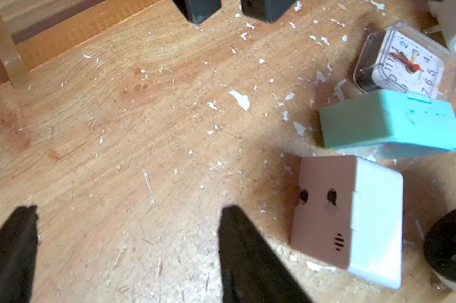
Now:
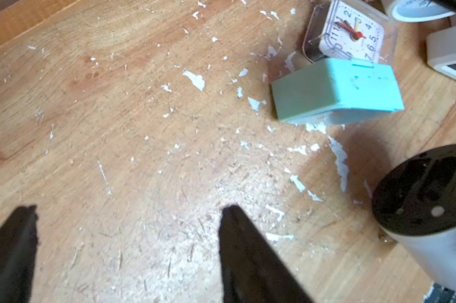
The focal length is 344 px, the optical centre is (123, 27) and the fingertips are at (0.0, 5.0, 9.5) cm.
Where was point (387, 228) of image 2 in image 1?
[440, 274]
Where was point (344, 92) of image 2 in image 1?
[398, 125]
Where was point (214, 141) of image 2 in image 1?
[257, 162]
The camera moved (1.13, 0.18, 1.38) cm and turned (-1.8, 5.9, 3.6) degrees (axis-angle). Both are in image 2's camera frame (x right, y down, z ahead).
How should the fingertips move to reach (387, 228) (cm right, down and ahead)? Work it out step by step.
Same point in image 1: (440, 274)
Lens distortion: small
Corrected for the turn = (440, 274) rotated by (1.8, -5.9, -3.6) degrees = (387, 221)
Shift in y = 221 - 228 = -7 px, too small to triangulate
Estimated depth ~ 24.0 cm
Right of the camera ~ 18.5 cm
Down from the camera ~ 13.2 cm
From the fingertips = (right, down, depth) - fingertips = (18.5, 13.2, 24.0) - (0.0, 5.0, 9.5) = (18.5, 8.2, 14.5) cm
Would closing now pinch that exact spot? no
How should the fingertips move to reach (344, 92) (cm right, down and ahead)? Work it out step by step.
Same point in image 1: (398, 125)
Lens distortion: small
Corrected for the turn = (398, 125) rotated by (1.8, -5.9, -3.6) degrees = (347, 92)
Shift in x = 347 - 344 = 3 px, too small to triangulate
Estimated depth ~ 22.1 cm
Right of the camera ~ 14.2 cm
Down from the camera ~ 3.9 cm
From the fingertips = (right, down, depth) - fingertips = (14.2, 3.9, 22.1) - (0.0, 5.0, 9.5) = (14.2, -1.1, 12.6) cm
Would closing now pinch that exact spot? no
